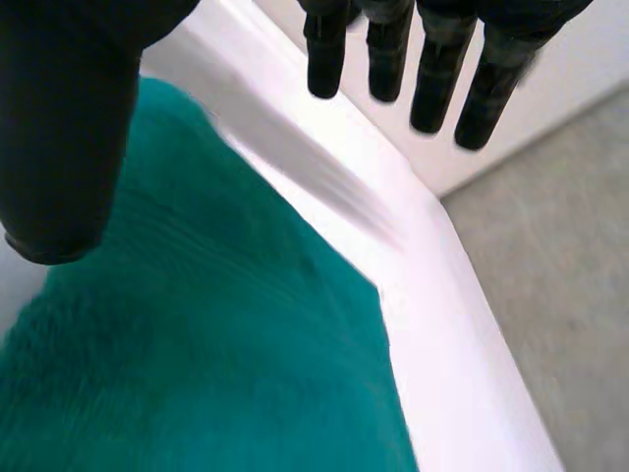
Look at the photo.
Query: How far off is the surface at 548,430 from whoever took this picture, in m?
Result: 0.543
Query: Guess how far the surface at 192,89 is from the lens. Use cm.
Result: 28.0
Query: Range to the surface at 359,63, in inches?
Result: 23.9
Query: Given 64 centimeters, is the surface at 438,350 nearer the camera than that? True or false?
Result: true
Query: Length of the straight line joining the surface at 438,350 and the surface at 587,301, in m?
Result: 0.356
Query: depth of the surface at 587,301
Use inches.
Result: 23.0
